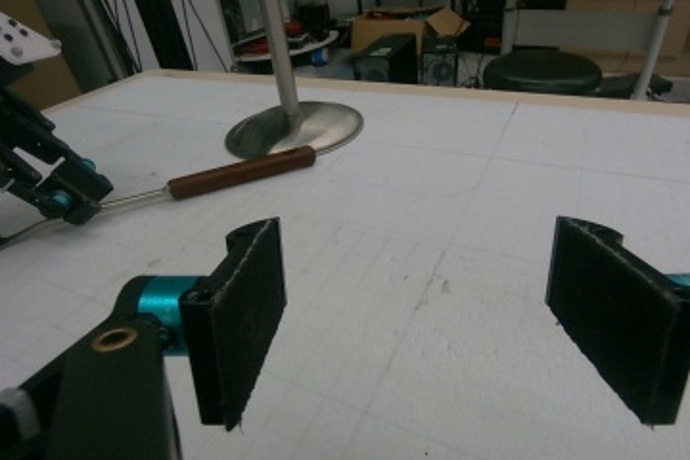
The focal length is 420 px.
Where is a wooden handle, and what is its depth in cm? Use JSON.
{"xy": [207, 181], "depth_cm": 35.0}
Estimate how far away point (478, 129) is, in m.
0.411
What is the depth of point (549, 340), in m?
0.211
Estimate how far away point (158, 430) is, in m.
0.048
